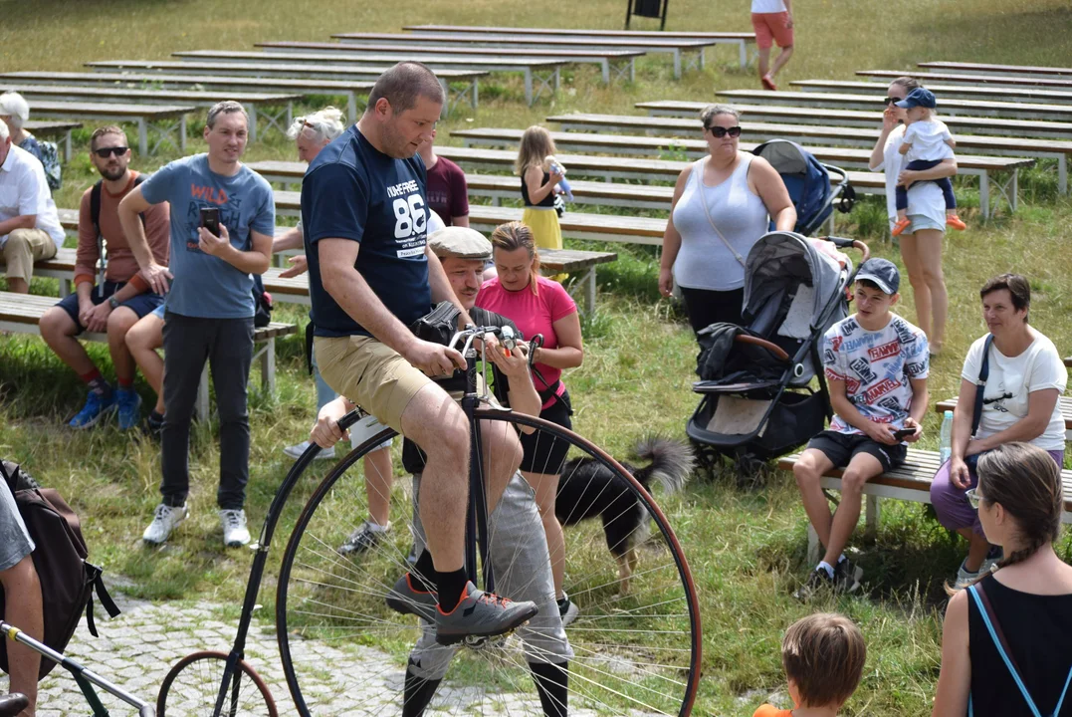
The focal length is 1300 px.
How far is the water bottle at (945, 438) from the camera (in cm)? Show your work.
Edges: (947, 410), (944, 462)
Actual span ≈ 21.6 cm
Span in the image = √((947 − 944)² + (462 − 410)²) = 52 px
Depth = focal length × actual span / span in the image = 1300 × 21.6 / 52 = 540.0 cm
